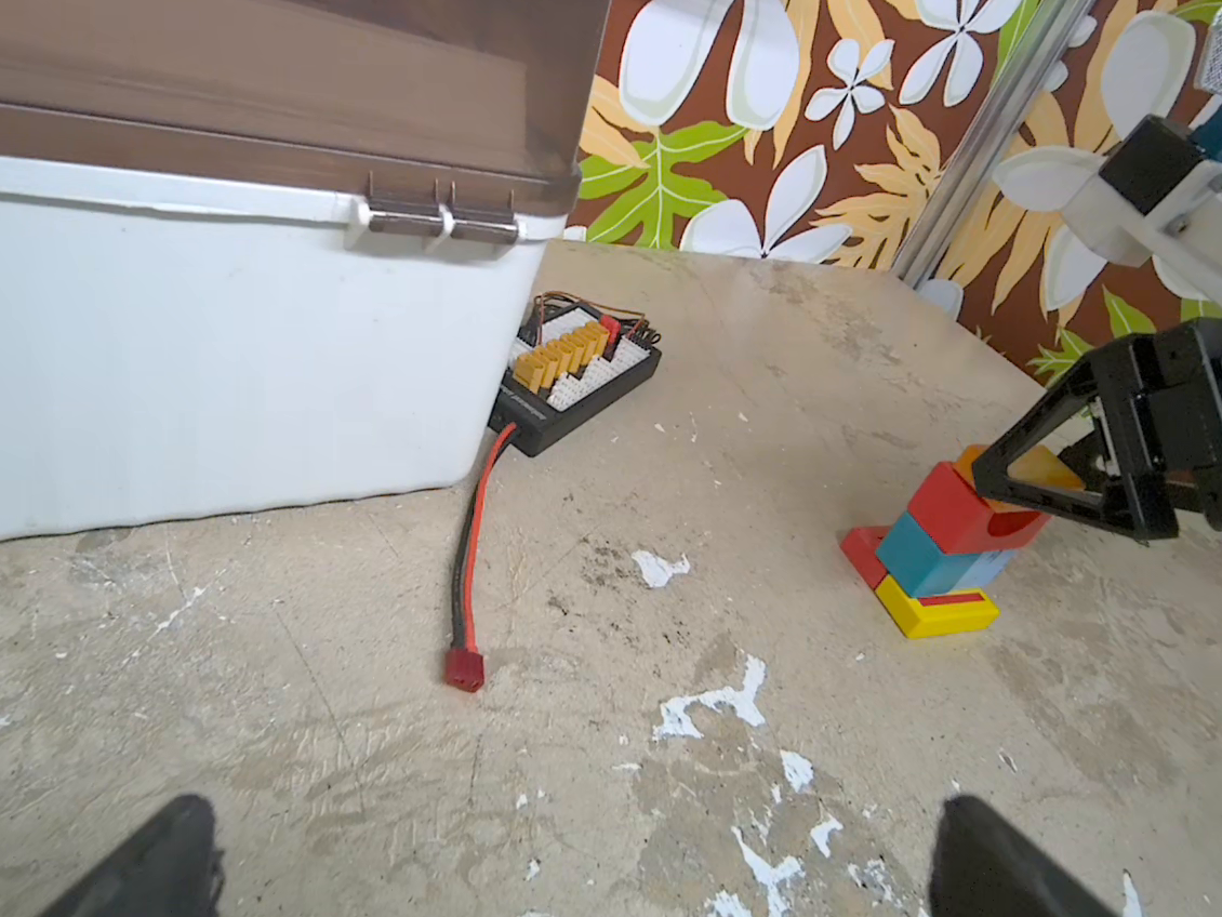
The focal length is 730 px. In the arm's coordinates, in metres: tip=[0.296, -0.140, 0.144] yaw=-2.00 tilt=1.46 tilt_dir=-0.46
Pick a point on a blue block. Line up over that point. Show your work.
Blue block: at (929, 574)
Going straight down, the gripper lands: below the picture
Error right in the picture ~ 0.212 m
Error up in the picture ~ 0.205 m
Picture right, in the arm's axes = (cos(yaw), sin(yaw)) = (cos(-2.00), sin(-2.00)) = (-0.416, -0.909)
Picture up, in the arm's axes = (-sin(yaw), cos(yaw)) = (0.909, -0.416)
Move = error right * picture right + error up * picture up = 0.212 * (-0.416, -0.909) + 0.205 * (0.909, -0.416) = (0.098, -0.278) m
New position = tip + move = (0.296, -0.140) + (0.098, -0.278) = (0.394, -0.418) m
Distance to move = sqrt(0.098**2 + (-0.278)**2) = 0.295 m
Lined up already (within 0.02 m)? 0.295 >= 0.02, so no
